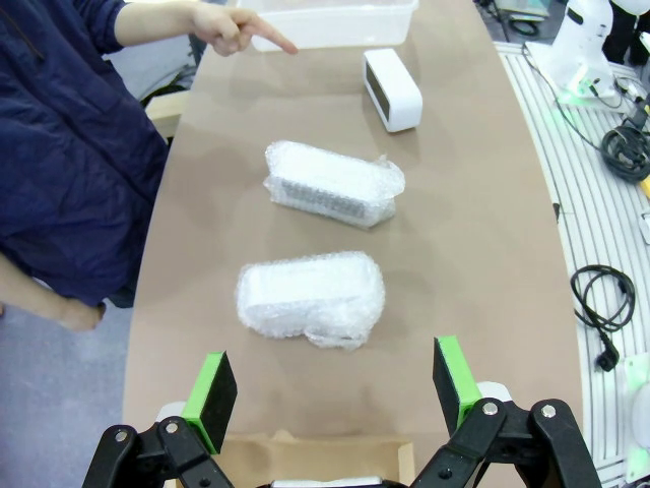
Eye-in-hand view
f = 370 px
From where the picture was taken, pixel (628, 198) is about 61.0 cm away.
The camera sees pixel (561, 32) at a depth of 64.3 cm.
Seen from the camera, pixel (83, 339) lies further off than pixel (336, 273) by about 107.7 cm.
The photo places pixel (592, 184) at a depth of 63.0 cm.
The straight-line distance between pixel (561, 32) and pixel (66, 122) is 101.9 cm.
